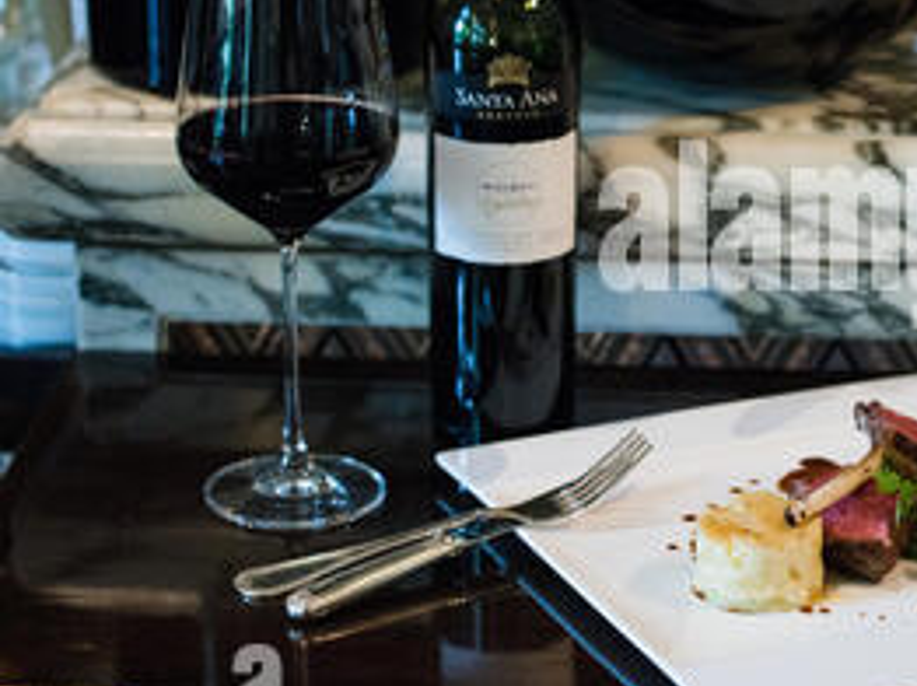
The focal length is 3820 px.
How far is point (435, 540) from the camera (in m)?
1.586
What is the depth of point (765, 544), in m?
1.525
